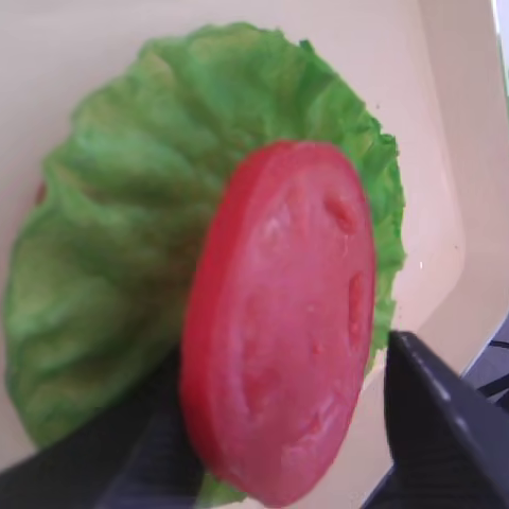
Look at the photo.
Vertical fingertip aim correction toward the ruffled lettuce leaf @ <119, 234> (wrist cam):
Up.
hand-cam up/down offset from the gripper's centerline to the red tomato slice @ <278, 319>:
Up by 0.9in.
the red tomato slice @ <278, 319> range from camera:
3.6in.
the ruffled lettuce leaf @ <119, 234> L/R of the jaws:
Left.
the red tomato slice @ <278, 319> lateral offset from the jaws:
Left by 0.2in.
